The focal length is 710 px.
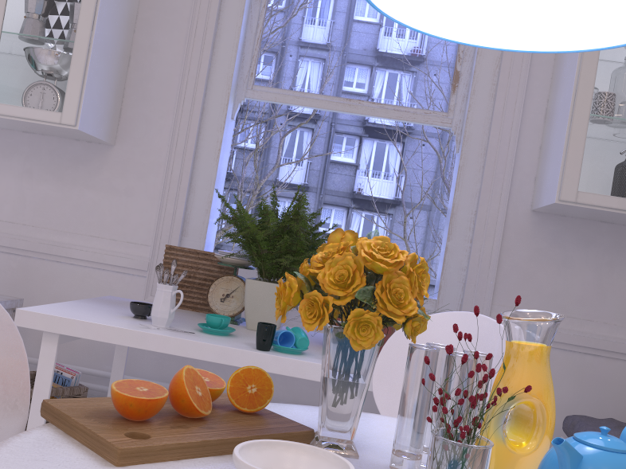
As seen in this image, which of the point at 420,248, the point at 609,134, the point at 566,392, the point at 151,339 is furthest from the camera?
the point at 420,248

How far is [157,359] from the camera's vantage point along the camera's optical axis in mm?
3032

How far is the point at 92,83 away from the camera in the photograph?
9.05 feet

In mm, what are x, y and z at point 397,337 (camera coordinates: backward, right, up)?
(-1786, 214, -259)

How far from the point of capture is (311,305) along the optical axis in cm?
103

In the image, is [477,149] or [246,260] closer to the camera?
[246,260]

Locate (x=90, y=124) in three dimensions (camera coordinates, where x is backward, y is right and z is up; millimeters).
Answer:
(-2798, -885, 437)

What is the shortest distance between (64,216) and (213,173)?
0.68 meters

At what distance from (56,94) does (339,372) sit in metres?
2.07

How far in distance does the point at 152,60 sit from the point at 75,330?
1.48 meters

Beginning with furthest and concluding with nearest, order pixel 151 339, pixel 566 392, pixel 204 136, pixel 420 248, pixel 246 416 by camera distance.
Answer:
pixel 420 248, pixel 204 136, pixel 566 392, pixel 151 339, pixel 246 416

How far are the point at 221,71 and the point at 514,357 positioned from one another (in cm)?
236

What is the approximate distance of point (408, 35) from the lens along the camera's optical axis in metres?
3.14

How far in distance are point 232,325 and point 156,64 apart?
1.28 m

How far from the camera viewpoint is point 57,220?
309 centimetres

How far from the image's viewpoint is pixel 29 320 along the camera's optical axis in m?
2.04

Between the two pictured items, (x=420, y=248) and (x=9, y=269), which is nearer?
(x=9, y=269)

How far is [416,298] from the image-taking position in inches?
41.2

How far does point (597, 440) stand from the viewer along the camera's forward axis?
0.84 meters

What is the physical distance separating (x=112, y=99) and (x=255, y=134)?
348 cm

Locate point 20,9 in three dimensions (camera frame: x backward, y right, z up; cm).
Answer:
(-272, -113, 87)

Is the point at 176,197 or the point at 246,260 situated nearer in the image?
the point at 246,260

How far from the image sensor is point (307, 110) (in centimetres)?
639
